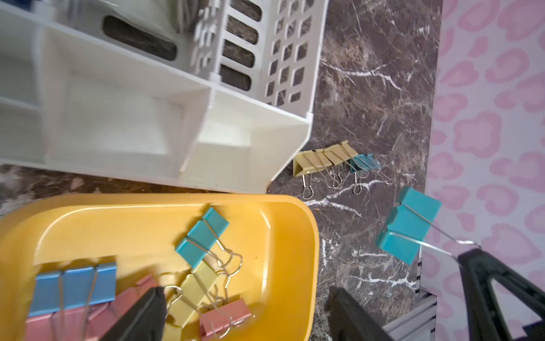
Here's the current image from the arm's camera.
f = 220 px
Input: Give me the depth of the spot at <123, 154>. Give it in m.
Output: 0.155
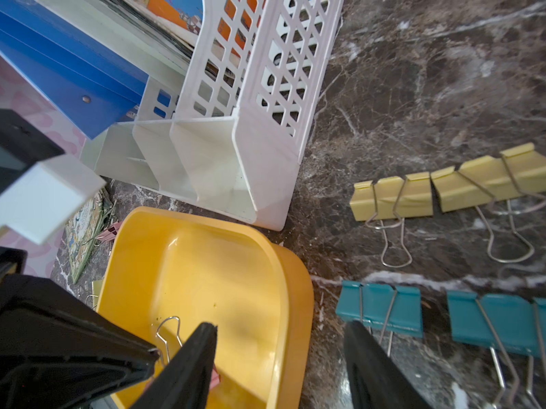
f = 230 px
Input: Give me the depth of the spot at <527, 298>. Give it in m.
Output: 0.124
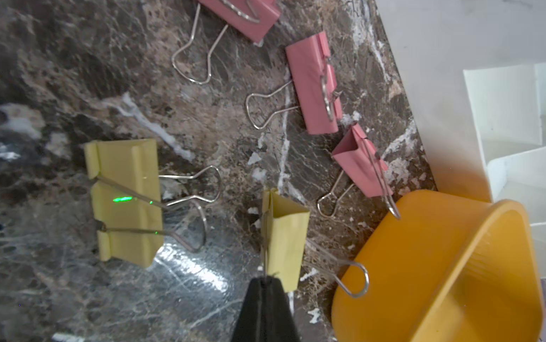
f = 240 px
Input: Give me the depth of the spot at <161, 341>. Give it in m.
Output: 0.138
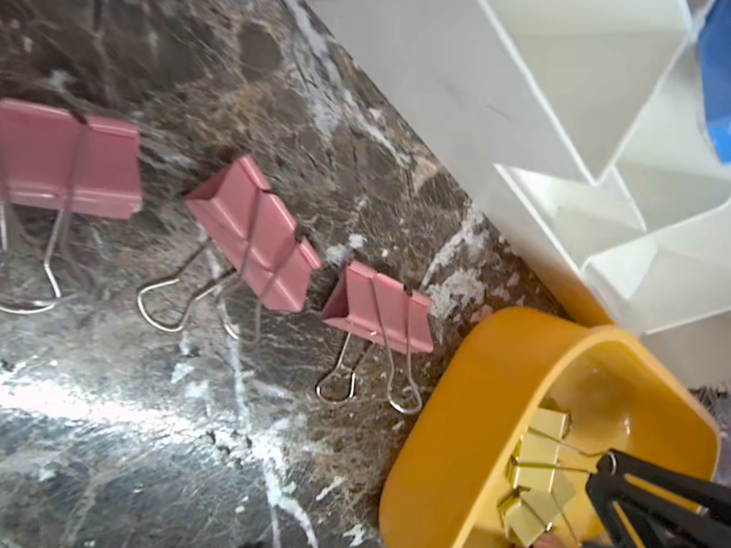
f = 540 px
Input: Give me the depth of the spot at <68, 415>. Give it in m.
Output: 0.196
